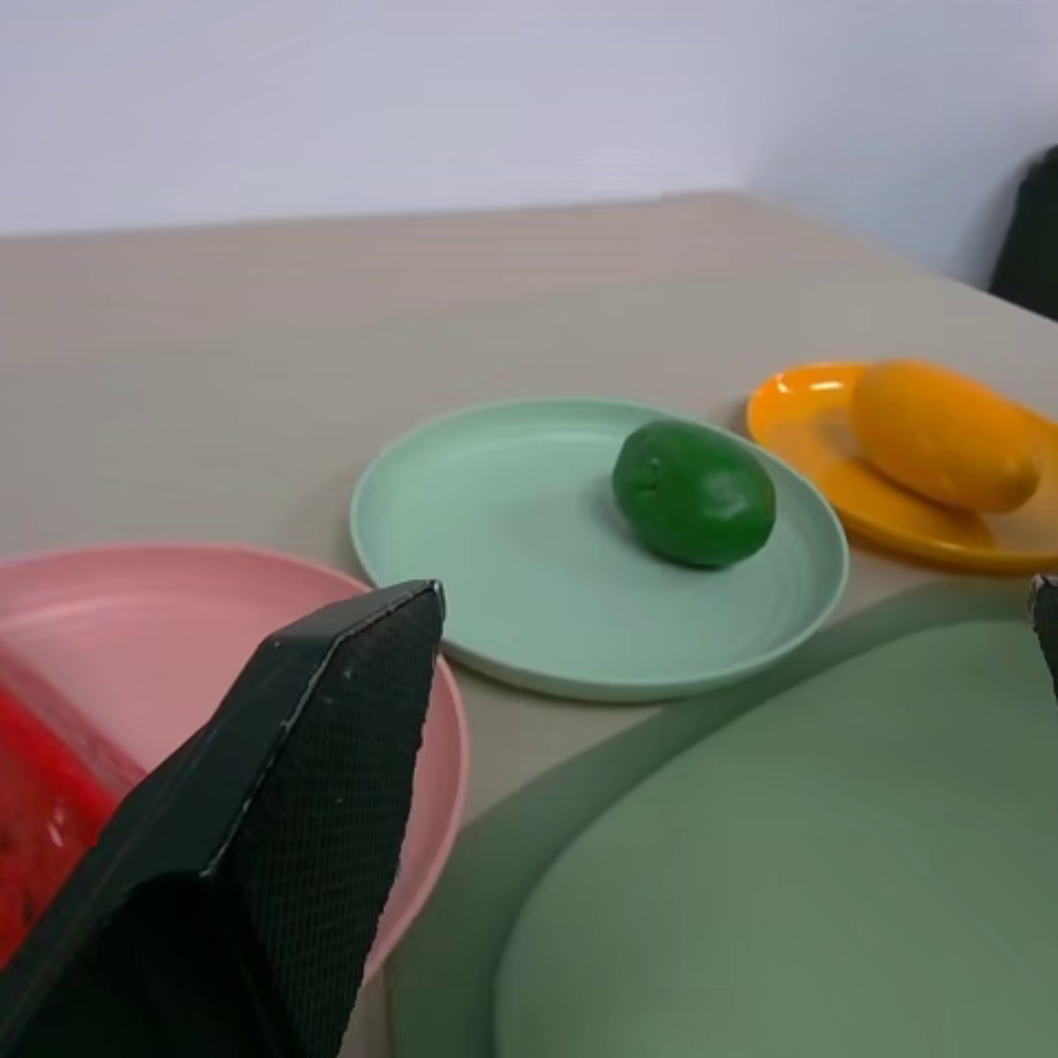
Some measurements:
If a reach ended at the yellow fruit @ [937, 430] instead of the green fruit @ [693, 494], which way must the arm go to fix it, left or right? -> left
If a tool sweeps the yellow fruit @ [937, 430] rightward in the camera image, does the yellow fruit @ [937, 430] get closer to the green fruit @ [693, 494]? -> no
Is the pink plate @ [144, 629]'s pixel x-coordinate greater than half the image width? -> no
